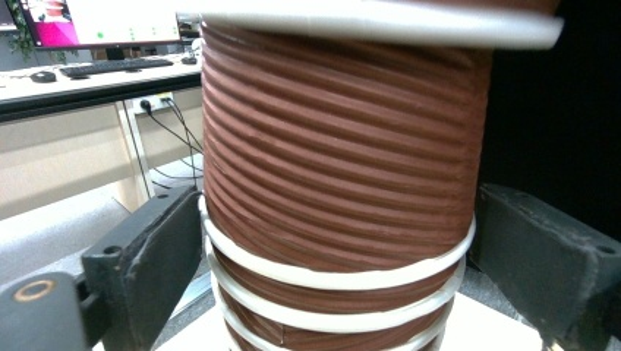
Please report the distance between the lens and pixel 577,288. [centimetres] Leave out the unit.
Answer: 6.4
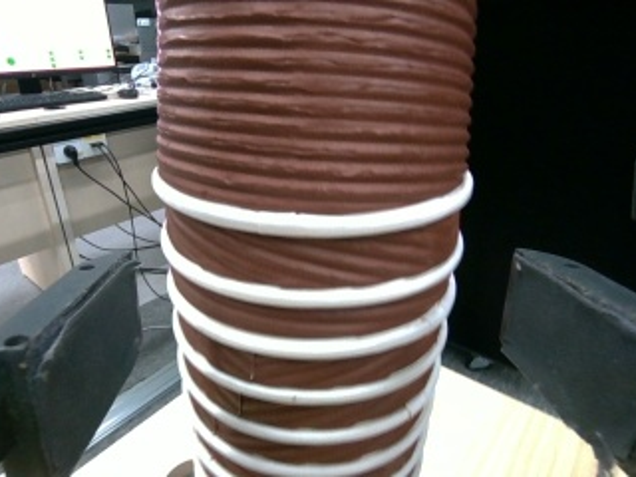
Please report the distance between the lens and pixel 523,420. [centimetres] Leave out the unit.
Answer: 39.8
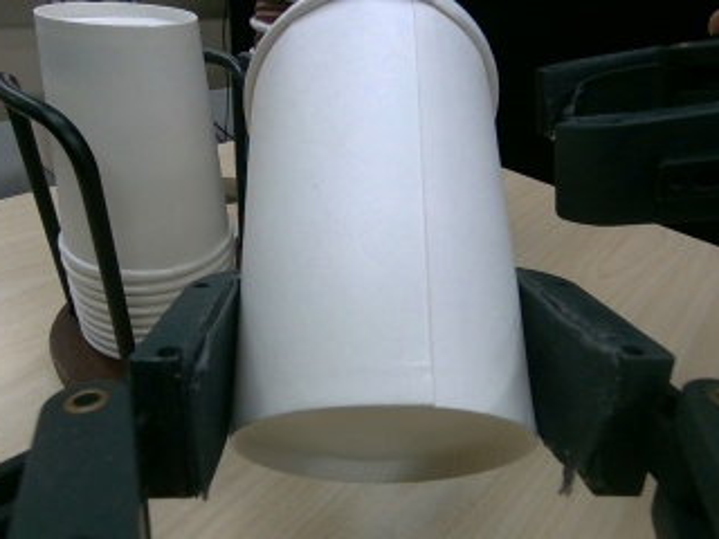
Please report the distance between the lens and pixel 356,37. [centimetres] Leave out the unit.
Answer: 9.5
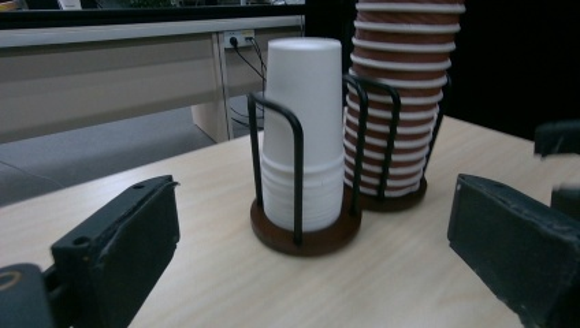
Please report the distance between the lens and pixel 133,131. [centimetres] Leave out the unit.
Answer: 207.3
